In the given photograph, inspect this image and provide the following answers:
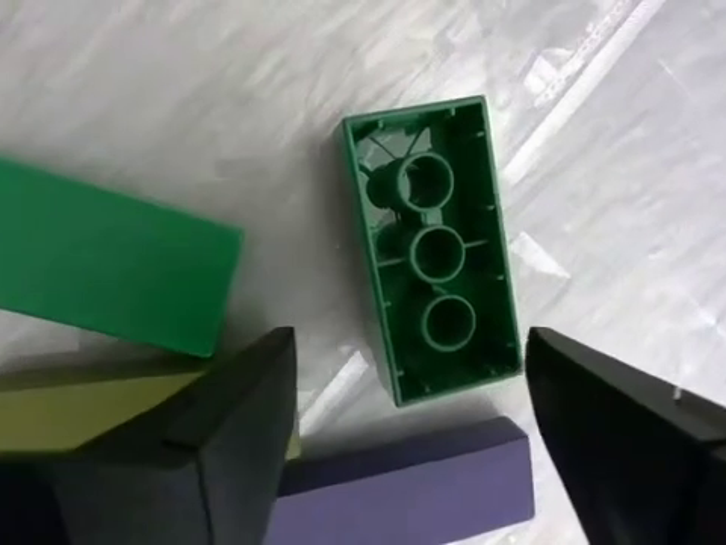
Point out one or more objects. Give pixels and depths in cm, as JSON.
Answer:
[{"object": "yellow block", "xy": [73, 392], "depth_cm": 10.4}, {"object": "purple block", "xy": [413, 474], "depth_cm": 12.3}, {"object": "green block", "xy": [430, 252], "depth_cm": 11.8}]

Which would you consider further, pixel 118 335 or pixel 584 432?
pixel 118 335

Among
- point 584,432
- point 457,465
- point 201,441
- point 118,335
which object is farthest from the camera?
point 457,465

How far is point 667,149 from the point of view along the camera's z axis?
0.477 ft

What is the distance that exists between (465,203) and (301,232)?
42 millimetres

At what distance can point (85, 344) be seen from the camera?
0.12 metres

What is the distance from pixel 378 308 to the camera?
114 mm

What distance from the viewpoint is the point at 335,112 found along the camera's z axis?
0.12 m

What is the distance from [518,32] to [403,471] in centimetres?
11.9

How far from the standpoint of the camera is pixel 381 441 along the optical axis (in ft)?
0.45

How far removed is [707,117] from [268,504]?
0.16 meters

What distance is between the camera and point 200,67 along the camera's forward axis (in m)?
0.12

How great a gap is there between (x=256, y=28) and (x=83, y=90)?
4.3 centimetres

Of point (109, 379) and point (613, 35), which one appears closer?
point (109, 379)

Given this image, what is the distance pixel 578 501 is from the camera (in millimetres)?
86

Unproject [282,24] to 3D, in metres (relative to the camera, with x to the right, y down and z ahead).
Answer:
(-0.020, -0.061, 0.119)

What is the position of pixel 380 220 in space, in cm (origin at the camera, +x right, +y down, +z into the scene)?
(0.4, -1.3, 12.1)

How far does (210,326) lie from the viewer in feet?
0.35
